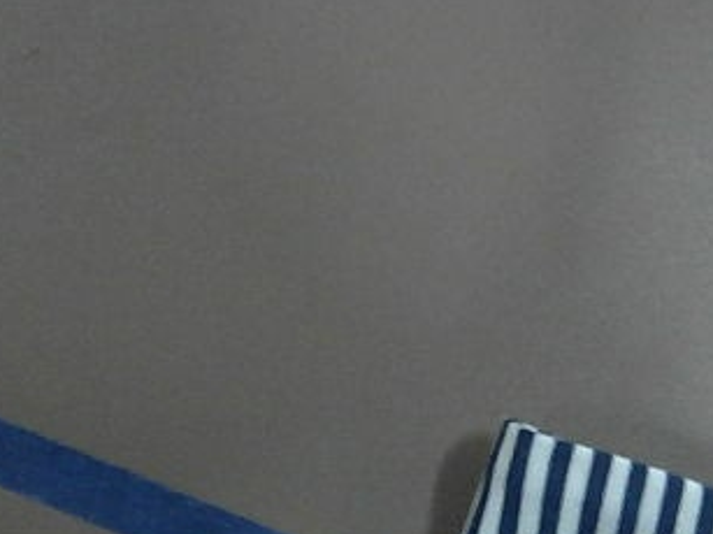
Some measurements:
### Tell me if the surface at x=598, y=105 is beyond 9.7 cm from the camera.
Yes

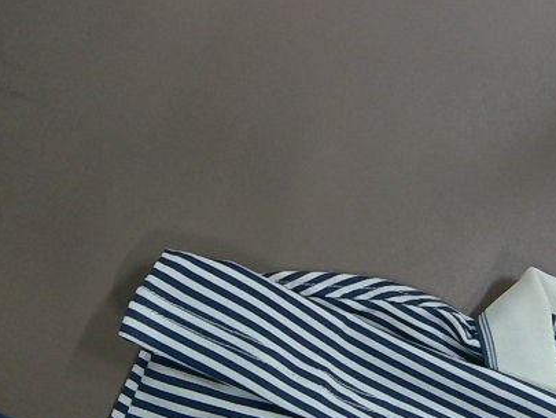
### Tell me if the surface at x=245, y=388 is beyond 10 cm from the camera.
Yes

